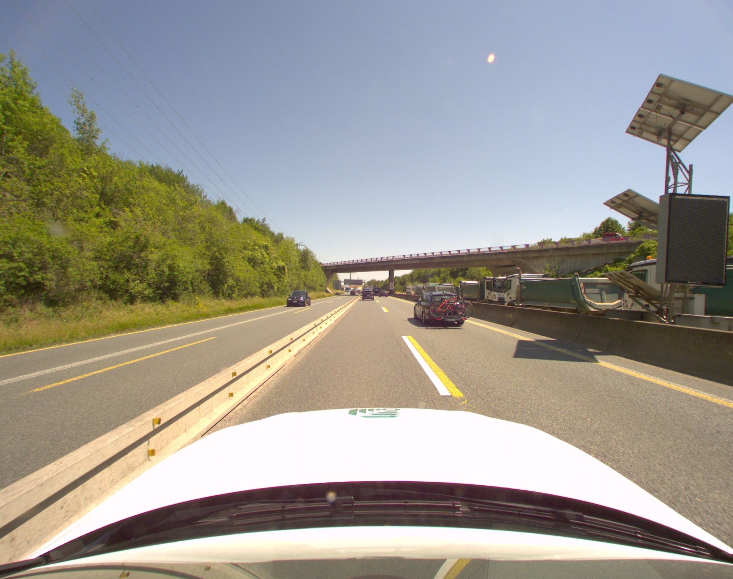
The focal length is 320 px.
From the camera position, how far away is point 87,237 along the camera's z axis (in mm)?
15377

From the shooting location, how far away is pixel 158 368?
6379 mm

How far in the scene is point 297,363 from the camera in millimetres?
6852

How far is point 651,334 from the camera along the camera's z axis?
22.0 feet

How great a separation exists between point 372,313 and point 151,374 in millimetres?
15272

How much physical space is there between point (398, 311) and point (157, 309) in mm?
14541

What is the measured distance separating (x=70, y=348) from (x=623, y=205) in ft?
52.3

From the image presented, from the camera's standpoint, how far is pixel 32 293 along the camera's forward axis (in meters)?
13.2

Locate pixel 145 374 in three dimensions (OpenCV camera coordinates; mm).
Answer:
(-4157, 1575, 6054)

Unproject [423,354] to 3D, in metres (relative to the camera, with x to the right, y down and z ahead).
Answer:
(1.32, 1.50, 7.41)

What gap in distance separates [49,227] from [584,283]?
930 inches

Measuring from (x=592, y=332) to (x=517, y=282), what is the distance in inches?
529

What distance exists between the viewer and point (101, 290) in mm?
16292

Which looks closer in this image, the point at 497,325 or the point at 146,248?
the point at 497,325

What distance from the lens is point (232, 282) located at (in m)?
29.7

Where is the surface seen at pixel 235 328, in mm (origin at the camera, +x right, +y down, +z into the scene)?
(-5547, 1617, 13535)

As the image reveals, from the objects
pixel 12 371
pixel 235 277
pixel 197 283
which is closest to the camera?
pixel 12 371

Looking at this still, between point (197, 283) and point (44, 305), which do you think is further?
point (197, 283)

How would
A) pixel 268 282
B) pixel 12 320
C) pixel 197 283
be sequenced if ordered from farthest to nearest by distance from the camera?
pixel 268 282, pixel 197 283, pixel 12 320

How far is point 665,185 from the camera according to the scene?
800cm

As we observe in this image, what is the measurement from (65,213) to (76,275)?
5772mm

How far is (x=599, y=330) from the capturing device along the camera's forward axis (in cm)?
827

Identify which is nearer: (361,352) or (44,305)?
(361,352)
